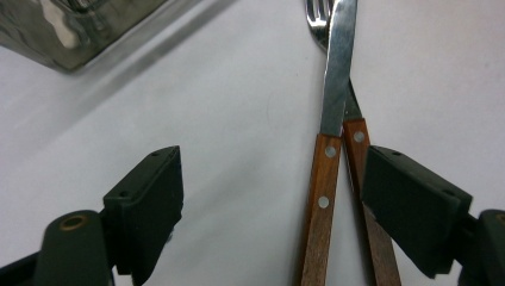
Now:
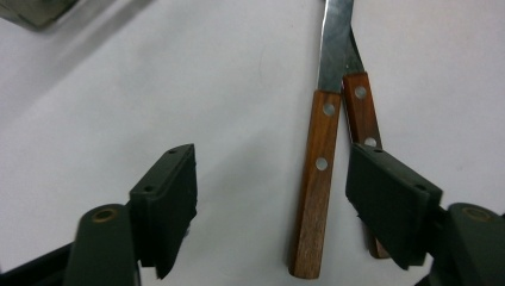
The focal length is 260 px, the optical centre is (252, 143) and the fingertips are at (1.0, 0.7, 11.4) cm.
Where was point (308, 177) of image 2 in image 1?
[311, 214]
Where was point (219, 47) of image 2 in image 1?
[231, 91]
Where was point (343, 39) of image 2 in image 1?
[343, 88]
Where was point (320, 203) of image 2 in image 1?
[323, 239]
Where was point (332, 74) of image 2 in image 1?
[333, 119]
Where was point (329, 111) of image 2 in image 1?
[330, 153]
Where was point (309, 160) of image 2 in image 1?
[311, 198]
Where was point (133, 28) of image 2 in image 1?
[154, 72]
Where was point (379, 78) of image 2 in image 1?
[375, 122]
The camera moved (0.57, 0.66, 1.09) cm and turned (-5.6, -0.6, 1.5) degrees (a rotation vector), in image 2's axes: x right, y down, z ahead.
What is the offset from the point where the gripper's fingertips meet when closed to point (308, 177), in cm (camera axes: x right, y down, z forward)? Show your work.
Same point in image 1: (311, 214)
Lens distortion: small
With the camera's turn undone = (311, 214) rotated by (5.6, 0.6, -1.5) degrees = (314, 186)
Shift in y = 186 - 177 = 9 px, too small to triangulate
Estimated depth ≈ 13.2 cm
Right of the camera = (x - centre x) × depth / focal length = (308 - 252) × 13.2 / 260 = 2.8 cm
Down from the camera = (y - centre y) × depth / focal length = (177 - 143) × 13.2 / 260 = 1.7 cm
From the fingertips = (right, down, depth) - fingertips = (2.8, 1.7, 13.2) - (1.0, 0.7, 11.4) = (1.8, 1.0, 1.8) cm
If I closed now, would that point be between the fingertips? maybe
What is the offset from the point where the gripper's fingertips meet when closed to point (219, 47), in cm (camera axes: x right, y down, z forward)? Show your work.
Same point in image 1: (231, 91)
Lens distortion: small
With the camera's turn undone = (231, 91) rotated by (5.6, 0.6, -1.5) degrees = (232, 65)
Shift in y = 65 - 47 = 18 px
Pixels from centre = 65 - 143 = -78 px
Depth = (focal length × move down - pixels from centre × move ahead) / shift = (260 × 0.66 - (-78) × 1.09) / 18 = (171.6 - (-85.02)) / 18 = 256.62 / 18 = 14.3 cm
Right of the camera = (x - centre x) × depth / focal length = (219 - 252) × 14.3 / 260 = -1.8 cm
Down from the camera = (y - centre y) × depth / focal length = (47 - 143) × 14.3 / 260 = -5.3 cm
From the fingertips = (right, down, depth) - fingertips = (-1.8, -5.3, 14.3) - (1.0, 0.7, 11.4) = (-2.8, -6.0, 2.9) cm
If I closed now, would that point be between the fingertips? no
